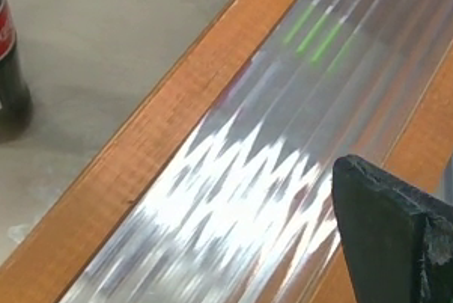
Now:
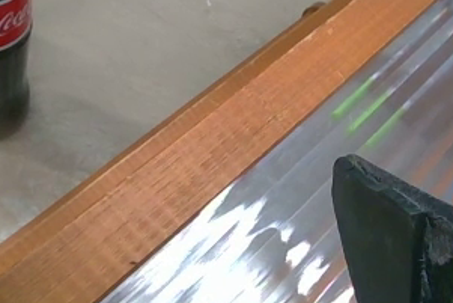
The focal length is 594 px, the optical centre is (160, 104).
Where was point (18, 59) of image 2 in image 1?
[12, 66]
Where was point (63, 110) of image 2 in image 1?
[64, 99]
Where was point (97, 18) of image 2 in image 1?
[74, 9]
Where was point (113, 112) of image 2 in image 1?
[108, 90]
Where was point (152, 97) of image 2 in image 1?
[140, 69]
